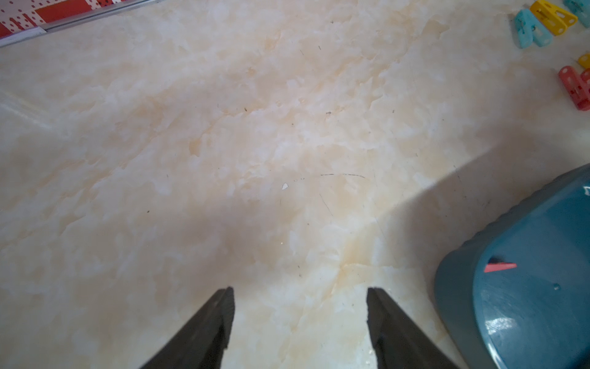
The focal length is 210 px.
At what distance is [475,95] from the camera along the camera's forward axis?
0.25 metres

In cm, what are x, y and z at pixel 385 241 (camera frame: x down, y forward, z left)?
(5.4, 20.2, -8.5)

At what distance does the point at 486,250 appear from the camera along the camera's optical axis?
137mm

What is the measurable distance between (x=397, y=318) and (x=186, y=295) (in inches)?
7.21

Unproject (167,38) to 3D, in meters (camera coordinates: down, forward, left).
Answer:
(-0.178, 0.275, 0.174)

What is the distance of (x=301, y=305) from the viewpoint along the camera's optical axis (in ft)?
0.61

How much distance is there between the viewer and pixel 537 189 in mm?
219

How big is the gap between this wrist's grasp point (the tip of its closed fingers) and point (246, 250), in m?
0.12

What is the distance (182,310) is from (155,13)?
0.36 metres

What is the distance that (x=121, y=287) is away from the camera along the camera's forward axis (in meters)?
0.19

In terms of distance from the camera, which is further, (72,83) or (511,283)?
(72,83)

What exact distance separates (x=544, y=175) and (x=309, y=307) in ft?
0.93

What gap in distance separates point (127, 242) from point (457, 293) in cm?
28.3

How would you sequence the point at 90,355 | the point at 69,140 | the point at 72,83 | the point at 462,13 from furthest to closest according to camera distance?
the point at 462,13 > the point at 72,83 > the point at 69,140 > the point at 90,355

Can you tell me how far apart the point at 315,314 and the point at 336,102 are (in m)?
0.21

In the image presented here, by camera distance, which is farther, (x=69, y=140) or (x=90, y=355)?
(x=69, y=140)

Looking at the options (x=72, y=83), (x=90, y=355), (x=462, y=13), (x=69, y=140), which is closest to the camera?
(x=90, y=355)

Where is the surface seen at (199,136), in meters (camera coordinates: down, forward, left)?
(-0.047, 0.233, 0.110)

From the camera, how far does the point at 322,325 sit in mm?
181

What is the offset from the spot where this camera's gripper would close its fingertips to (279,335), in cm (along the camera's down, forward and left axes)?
(7.3, 8.3, 1.6)

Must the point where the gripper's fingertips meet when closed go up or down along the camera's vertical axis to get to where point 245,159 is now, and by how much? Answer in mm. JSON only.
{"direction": "up", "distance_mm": 74}

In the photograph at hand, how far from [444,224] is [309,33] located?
27.2cm

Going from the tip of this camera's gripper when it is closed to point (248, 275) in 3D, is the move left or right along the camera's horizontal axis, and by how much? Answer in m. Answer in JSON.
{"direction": "left", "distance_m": 0.046}

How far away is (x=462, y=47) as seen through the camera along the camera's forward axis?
0.28 m

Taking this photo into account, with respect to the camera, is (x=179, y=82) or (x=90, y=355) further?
(x=179, y=82)

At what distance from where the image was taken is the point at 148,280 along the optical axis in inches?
7.46

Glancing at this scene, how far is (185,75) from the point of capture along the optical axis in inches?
10.12
